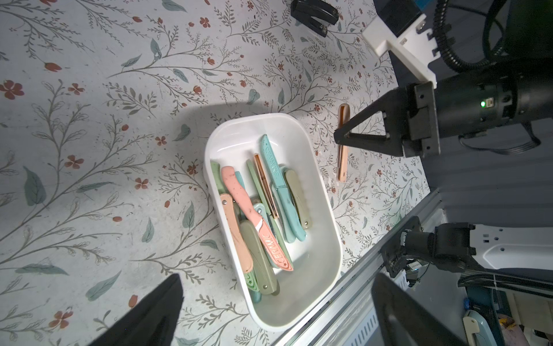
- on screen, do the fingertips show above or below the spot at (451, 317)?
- Above.
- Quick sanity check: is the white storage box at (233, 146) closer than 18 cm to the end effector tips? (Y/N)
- N.
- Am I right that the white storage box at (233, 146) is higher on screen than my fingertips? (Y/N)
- Y.
